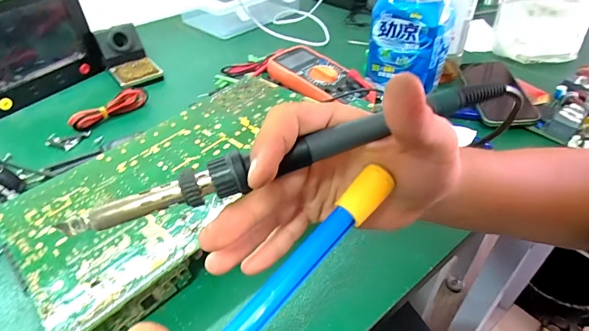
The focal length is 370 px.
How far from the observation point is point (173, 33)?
2.848ft

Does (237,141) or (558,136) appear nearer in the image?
(237,141)

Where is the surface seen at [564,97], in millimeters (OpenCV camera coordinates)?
(386, -97, 533)

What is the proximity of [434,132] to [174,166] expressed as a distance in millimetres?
304

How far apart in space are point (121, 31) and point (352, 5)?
1.751ft

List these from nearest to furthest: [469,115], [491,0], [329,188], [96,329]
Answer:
1. [329,188]
2. [96,329]
3. [469,115]
4. [491,0]

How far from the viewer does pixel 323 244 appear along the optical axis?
0.654ft

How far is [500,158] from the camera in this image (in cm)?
27.0

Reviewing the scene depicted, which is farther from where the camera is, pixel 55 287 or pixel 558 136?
pixel 558 136

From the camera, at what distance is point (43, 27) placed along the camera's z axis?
0.643 m

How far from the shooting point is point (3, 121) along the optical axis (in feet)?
1.836

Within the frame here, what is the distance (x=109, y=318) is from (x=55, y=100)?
465 mm

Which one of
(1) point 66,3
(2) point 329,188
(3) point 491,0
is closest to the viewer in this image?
(2) point 329,188

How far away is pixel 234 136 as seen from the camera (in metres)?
0.430

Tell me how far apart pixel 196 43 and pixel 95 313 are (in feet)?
2.275

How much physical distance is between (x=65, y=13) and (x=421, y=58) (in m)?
0.564

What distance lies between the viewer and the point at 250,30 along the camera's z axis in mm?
726

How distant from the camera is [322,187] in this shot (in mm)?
226

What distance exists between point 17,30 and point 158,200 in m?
0.664

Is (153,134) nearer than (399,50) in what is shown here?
Yes

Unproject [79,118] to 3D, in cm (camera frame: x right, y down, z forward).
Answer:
(-30.3, -6.6, 52.6)

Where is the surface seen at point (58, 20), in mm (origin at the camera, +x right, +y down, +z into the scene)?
(-395, -242, 625)

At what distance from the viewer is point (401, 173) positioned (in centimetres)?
19.9
